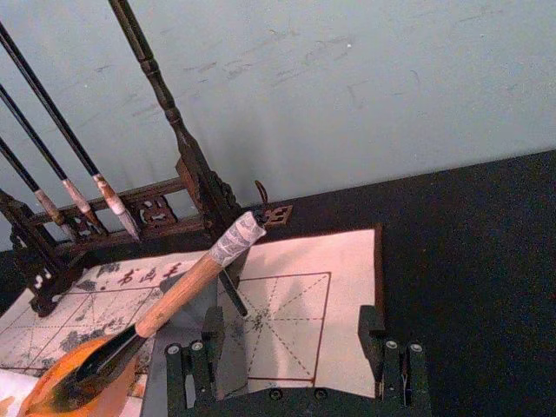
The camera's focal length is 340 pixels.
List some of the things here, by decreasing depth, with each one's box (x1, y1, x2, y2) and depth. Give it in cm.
dark wooden brush stand: [0, 0, 291, 316], 41.7 cm
orange bowl: [17, 336, 136, 417], 25.1 cm
wooden handle brush: [20, 212, 266, 415], 24.1 cm

